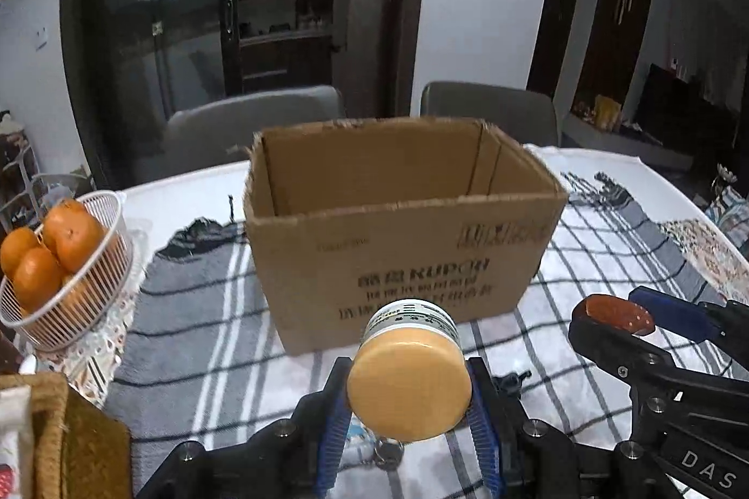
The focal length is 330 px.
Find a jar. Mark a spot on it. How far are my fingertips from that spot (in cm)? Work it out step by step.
Where the fingertips would meet: pixel (407, 369), depth ≈ 13.1 cm
Jar: pixel (410, 385), depth ≈ 9.8 cm
Forward = object depth − fingertip depth = 9.8 − 13.1 = -3.3 cm
Right of the fingertips ≈ 0.1 cm
Down from the fingertips ≈ -0.3 cm
Total distance = √(forward² + right² + down²) = √((-3.3)² + 0.1² + (-0.3)²) = 3.3 cm
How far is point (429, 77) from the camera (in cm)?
123.7
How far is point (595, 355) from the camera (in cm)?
12.7
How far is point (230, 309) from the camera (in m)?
0.305
